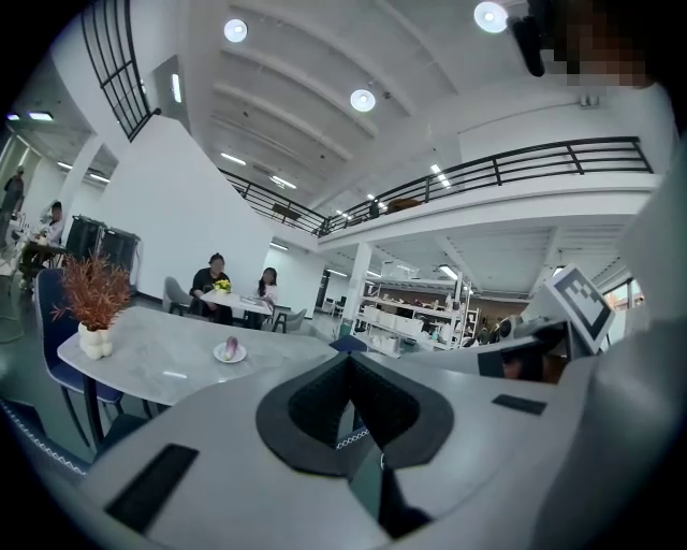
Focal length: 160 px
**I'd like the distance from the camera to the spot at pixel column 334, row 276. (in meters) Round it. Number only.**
7.11

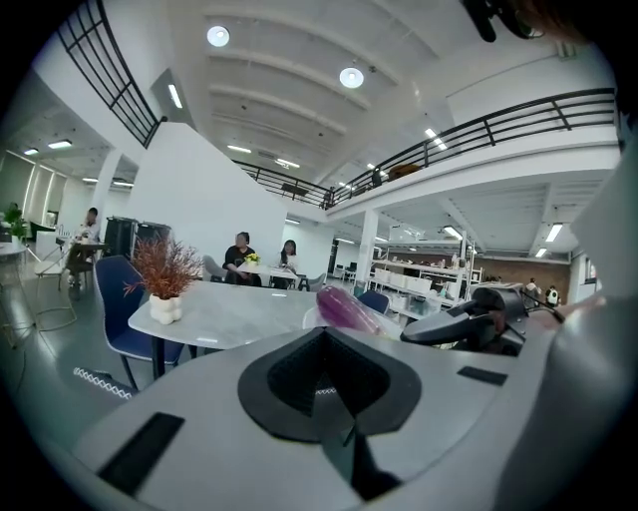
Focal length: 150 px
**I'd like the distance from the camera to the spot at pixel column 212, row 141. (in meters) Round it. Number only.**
5.27

